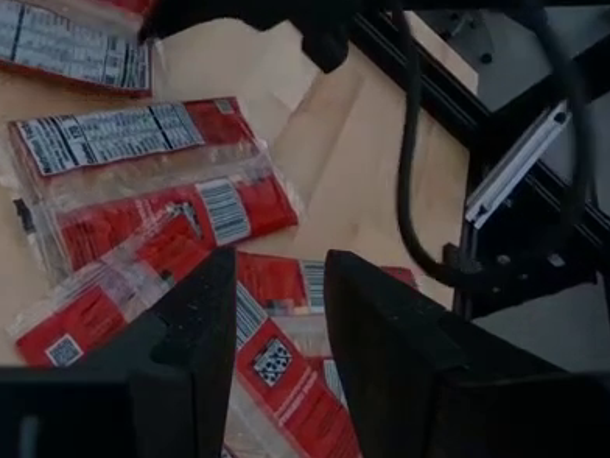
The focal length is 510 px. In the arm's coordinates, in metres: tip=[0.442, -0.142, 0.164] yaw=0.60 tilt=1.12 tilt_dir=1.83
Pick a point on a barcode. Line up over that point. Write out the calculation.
Barcode: pixel (221, 197)
Where the gripper would land: (46, 424)
Offset right in the picture ≈ 0.070 m
Offset up in the picture ≈ 0.135 m
Picture right, in the arm's axes = (cos(yaw), sin(yaw)) = (cos(0.60), sin(0.60)) = (0.825, 0.565)
Picture up, in the arm's axes = (-sin(yaw), cos(yaw)) = (-0.565, 0.825)
Move = offset right · picture right + offset up · picture up = 0.070 · (0.825, 0.565) + 0.135 · (-0.565, 0.825) = (-0.019, 0.151) m
Goal = tip + move = (0.442, -0.142) + (-0.019, 0.151) = (0.423, 0.009) m
Distance to move = √((-0.019)² + 0.151²) = 0.152 m
Lined up already (within 0.02 m)? 0.152 ≥ 0.02, so no
